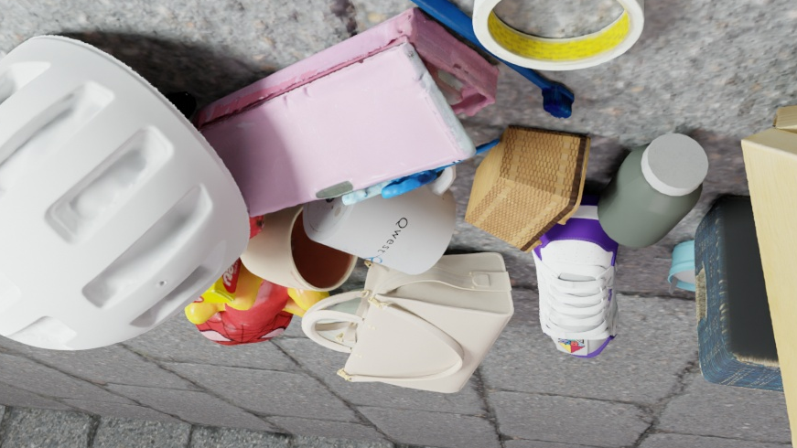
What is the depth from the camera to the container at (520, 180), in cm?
65.0
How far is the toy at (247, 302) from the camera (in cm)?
96.1
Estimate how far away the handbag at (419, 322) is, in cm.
89.4
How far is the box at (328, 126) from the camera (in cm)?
57.9
